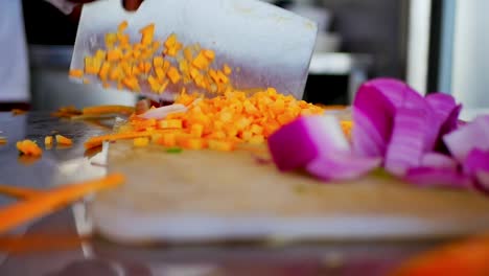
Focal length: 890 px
Euclidean the chopped onion at pixel x=306, y=141–the orange vegetable at pixel x=107, y=110 ... 17 inches
point x=417, y=229 depth value ... 20 inches
the chopped onion at pixel x=306, y=141 z-depth ... 22 inches
the orange vegetable at pixel x=107, y=110 distance to camera ... 37 inches
closer one (point x=319, y=141, point x=136, y=73) ... Point x=319, y=141
